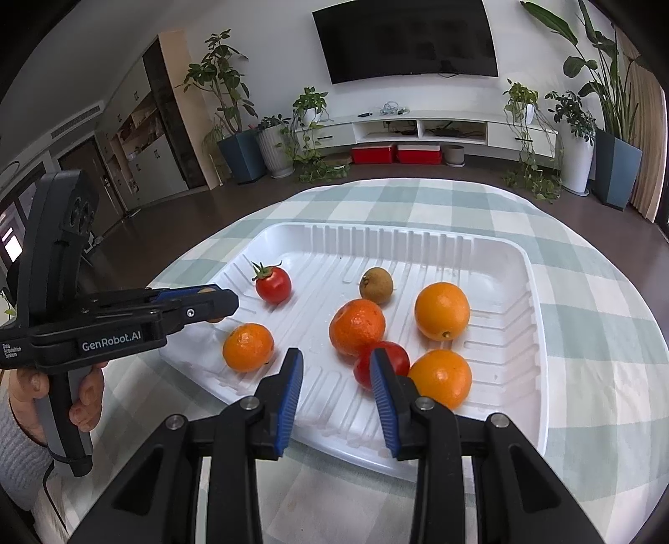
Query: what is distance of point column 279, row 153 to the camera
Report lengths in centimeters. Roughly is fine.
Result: 219 cm.
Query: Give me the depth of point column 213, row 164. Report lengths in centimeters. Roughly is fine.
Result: 261 cm.
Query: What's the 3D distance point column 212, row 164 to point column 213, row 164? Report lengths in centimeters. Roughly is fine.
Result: 1 cm.
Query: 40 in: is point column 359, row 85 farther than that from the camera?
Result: Yep.
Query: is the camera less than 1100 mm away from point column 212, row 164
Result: Nope.
